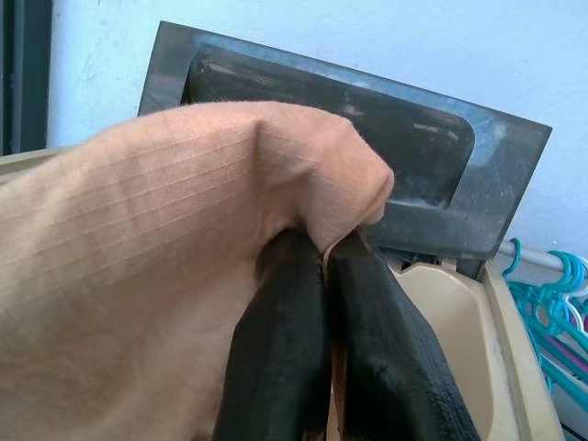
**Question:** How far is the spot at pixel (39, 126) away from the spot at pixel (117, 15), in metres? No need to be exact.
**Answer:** 0.28 m

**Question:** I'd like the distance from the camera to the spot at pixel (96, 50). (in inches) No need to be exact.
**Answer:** 26 in

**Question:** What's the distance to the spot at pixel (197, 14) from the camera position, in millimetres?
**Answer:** 597 mm

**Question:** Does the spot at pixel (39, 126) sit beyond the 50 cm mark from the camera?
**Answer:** yes

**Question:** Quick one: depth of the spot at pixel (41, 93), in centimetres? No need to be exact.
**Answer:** 71 cm

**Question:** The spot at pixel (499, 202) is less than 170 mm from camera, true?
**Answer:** no

